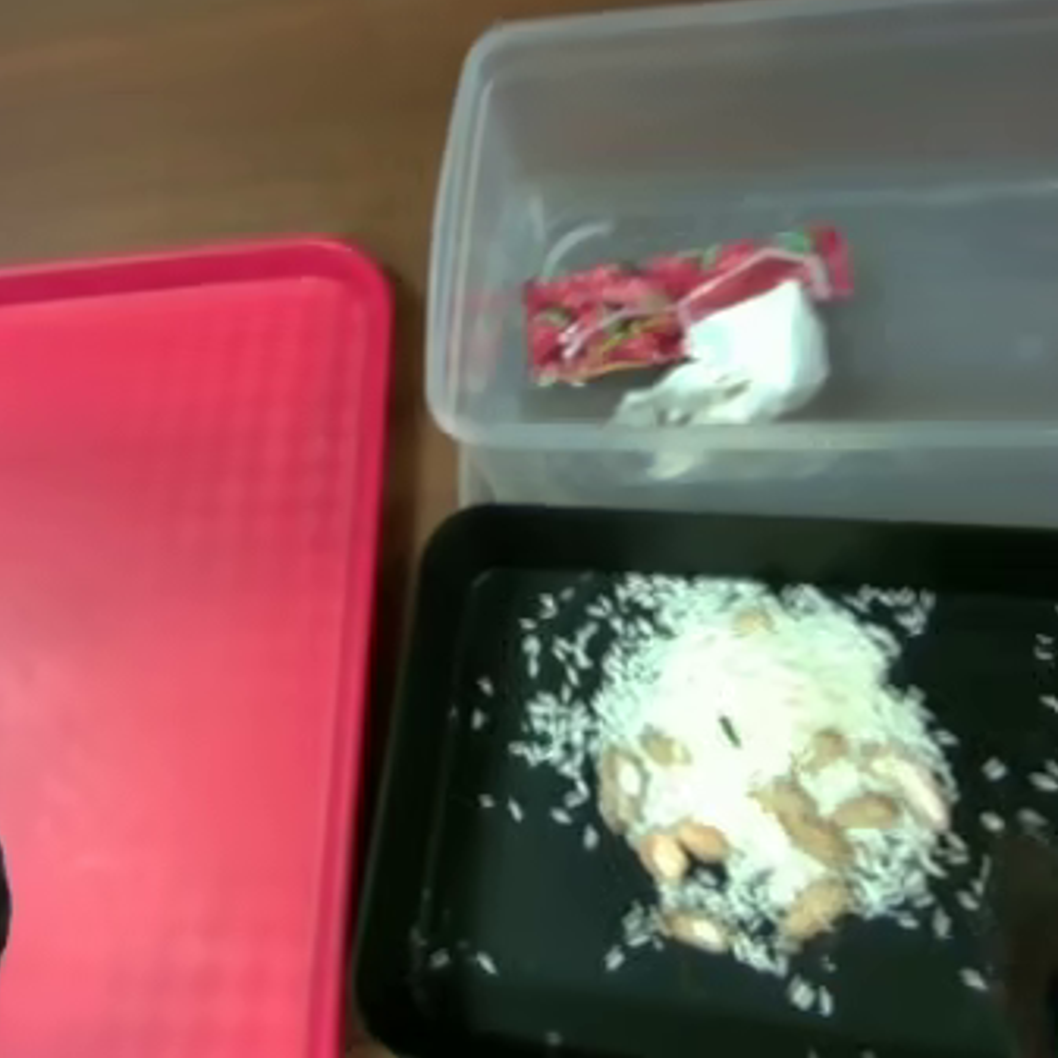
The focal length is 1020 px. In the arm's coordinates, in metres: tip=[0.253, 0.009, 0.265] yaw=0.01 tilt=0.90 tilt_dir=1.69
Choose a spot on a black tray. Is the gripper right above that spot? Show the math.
Black tray: at (485, 883)
Going straight down, the gripper lands at: (609, 966)
Offset right in the image: about -0.042 m
Offset up in the image: about 0.026 m
Image right, in the arm's axes = (cos(yaw), sin(yaw)) = (cos(0.01), sin(0.01)) = (1.000, 0.010)
Image up, in the arm's axes = (-sin(yaw), cos(yaw)) = (-0.010, 1.000)
Move = offset right * image right + offset up * image up = -0.042 * (1.000, 0.010) + 0.026 * (-0.010, 1.000) = (-0.042, 0.026) m
New position = tip + move = (0.253, 0.009) + (-0.042, 0.026) = (0.211, 0.035) m
Length of the move = sqrt((-0.042)^2 + 0.026^2) = 0.049 m
Lined up (within 0.02 m)? 0.049 >= 0.02, so no
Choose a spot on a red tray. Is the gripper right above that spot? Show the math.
Red tray: at (45, 626)
Going straight down, the gripper lands at: (609, 966)
Offset right in the image: about -0.232 m
Offset up in the image: about 0.129 m
Image right, in the arm's axes = (cos(yaw), sin(yaw)) = (cos(0.01), sin(0.01)) = (1.000, 0.010)
Image up, in the arm's axes = (-sin(yaw), cos(yaw)) = (-0.010, 1.000)
Move = offset right * image right + offset up * image up = -0.232 * (1.000, 0.010) + 0.129 * (-0.010, 1.000) = (-0.233, 0.127) m
New position = tip + move = (0.253, 0.009) + (-0.233, 0.127) = (0.020, 0.136) m
Length of the move = sqrt((-0.233)^2 + 0.127^2) = 0.265 m
Lined up (within 0.02 m)? 0.265 >= 0.02, so no
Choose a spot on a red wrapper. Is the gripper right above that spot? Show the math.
Red wrapper: at (616, 312)
Going straight down, the gripper lands at: (609, 966)
Offset right in the image: about 0.014 m
Offset up in the image: about 0.248 m
Image right, in the arm's axes = (cos(yaw), sin(yaw)) = (cos(0.01), sin(0.01)) = (1.000, 0.010)
Image up, in the arm's axes = (-sin(yaw), cos(yaw)) = (-0.010, 1.000)
Move = offset right * image right + offset up * image up = 0.014 * (1.000, 0.010) + 0.248 * (-0.010, 1.000) = (0.012, 0.248) m
New position = tip + move = (0.253, 0.009) + (0.012, 0.248) = (0.265, 0.257) m
Length of the move = sqrt(0.012^2 + 0.248^2) = 0.248 m
Lined up (within 0.02 m)? 0.248 >= 0.02, so no
